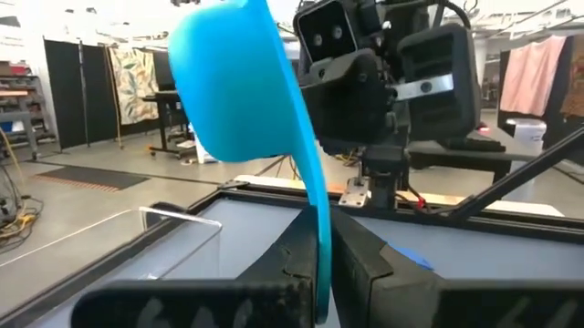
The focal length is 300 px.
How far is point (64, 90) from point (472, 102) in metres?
6.281

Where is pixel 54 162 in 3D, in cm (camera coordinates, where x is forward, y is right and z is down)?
(439.3, -360.8, -6.8)

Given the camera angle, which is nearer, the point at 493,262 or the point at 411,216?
the point at 493,262

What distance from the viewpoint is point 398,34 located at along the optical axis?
251 millimetres

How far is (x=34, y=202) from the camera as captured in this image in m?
3.006

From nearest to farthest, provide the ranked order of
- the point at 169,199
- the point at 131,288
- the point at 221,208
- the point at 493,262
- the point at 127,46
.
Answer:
the point at 131,288 < the point at 493,262 < the point at 221,208 < the point at 169,199 < the point at 127,46

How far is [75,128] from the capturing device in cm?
511.3

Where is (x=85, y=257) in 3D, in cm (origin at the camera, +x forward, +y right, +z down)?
(37.7, -26.9, 11.6)

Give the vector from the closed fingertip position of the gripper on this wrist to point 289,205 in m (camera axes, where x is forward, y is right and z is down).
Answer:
(0.564, -0.021, 0.068)

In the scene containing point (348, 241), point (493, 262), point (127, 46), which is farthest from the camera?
point (127, 46)

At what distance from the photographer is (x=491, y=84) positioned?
4646 millimetres

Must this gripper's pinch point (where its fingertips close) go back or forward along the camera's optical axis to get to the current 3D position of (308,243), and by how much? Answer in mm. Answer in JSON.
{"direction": "back", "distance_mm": 35}

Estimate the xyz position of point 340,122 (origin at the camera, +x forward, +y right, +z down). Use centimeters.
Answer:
(19.5, 3.0, -2.9)

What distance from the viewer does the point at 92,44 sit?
516.5 cm

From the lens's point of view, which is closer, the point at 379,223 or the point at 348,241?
the point at 348,241

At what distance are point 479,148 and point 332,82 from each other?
92.5cm

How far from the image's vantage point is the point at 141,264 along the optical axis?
0.448m

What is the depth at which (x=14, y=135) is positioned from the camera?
4471 millimetres

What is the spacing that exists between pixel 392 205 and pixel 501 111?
511.7cm

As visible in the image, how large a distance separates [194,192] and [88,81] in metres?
3.600

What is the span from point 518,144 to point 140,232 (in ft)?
3.783

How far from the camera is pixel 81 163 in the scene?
4341 mm

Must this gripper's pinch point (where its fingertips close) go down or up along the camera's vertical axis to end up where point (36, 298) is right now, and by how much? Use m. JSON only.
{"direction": "down", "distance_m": 0.132}

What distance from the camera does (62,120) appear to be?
194.31 inches

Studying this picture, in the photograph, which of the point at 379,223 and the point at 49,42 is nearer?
the point at 379,223

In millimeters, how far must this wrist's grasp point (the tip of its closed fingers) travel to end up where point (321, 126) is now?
90

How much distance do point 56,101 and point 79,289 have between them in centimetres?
588.3
